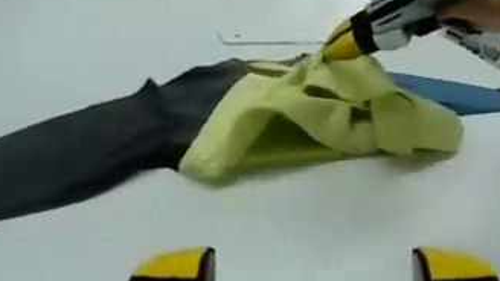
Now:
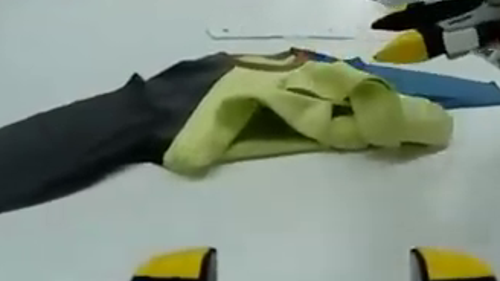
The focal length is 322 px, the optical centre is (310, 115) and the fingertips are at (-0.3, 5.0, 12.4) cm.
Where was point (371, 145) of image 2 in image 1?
[383, 151]
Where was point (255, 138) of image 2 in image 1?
[271, 144]
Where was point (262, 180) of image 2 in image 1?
[278, 187]
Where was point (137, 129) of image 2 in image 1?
[153, 134]
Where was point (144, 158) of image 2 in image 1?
[160, 163]
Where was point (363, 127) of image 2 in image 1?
[379, 134]
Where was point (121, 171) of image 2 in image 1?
[137, 177]
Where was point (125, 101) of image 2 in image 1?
[140, 106]
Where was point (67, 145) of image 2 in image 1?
[83, 150]
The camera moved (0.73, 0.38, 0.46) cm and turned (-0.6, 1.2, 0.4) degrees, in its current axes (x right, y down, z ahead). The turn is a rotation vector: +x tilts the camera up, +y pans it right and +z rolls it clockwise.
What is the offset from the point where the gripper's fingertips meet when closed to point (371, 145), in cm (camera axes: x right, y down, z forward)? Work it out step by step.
Same point in image 1: (383, 151)
Lens distortion: small
With the camera's turn undone = (383, 151) rotated by (0.6, -1.2, -0.4) degrees = (376, 147)
Parallax in x = 376 - 371 = 5 px, too small to triangulate
Estimated depth: about 33.5 cm
Right of the camera = (x - centre x) * depth / focal length = (371 - 310) * 33.5 / 322 = 6.3 cm
Down from the camera = (y - centre y) * depth / focal length = (145 - 115) * 33.5 / 322 = 3.1 cm
Offset = (right, down, depth) - fingertips = (6.3, 3.1, 33.5) - (-0.3, 5.0, 12.4) = (6.6, -1.9, 21.1) cm
Between the fingers? no
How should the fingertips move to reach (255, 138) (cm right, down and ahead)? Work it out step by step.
Same point in image 1: (271, 144)
Lens distortion: small
With the camera's turn undone = (271, 144) rotated by (0.6, -1.2, -0.4) degrees = (264, 141)
Parallax in x = 264 - 255 = 9 px, too small to triangulate
Estimated depth: about 29.1 cm
Right of the camera = (x - centre x) * depth / focal length = (255 - 310) * 29.1 / 322 = -5.0 cm
Down from the camera = (y - centre y) * depth / focal length = (138 - 115) * 29.1 / 322 = 2.1 cm
Offset = (right, down, depth) - fingertips = (-5.0, 2.1, 29.1) - (-0.3, 5.0, 12.4) = (-4.7, -2.9, 16.7) cm
Between the fingers? no
